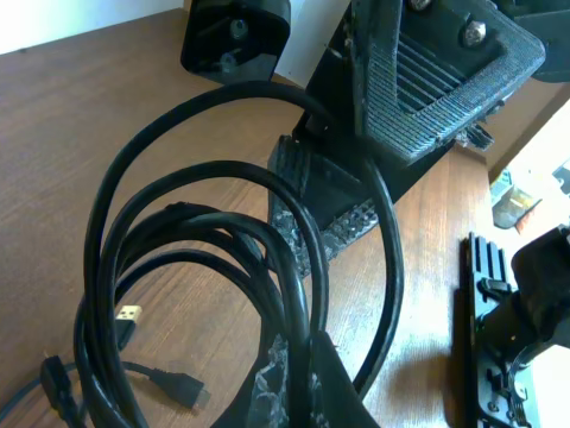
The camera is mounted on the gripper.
the point at column 506, row 252 depth from viewpoint: 23 in.
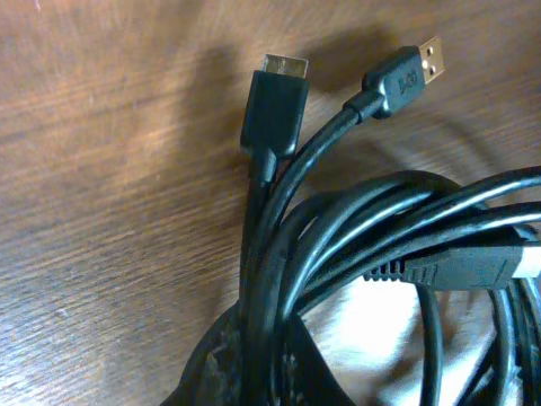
the point at column 366, row 361 depth from viewpoint: 6 in.
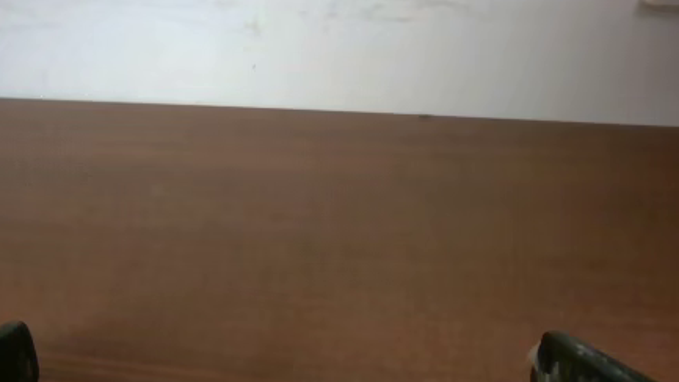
the point at column 268, row 324 depth from viewpoint: 13 in.
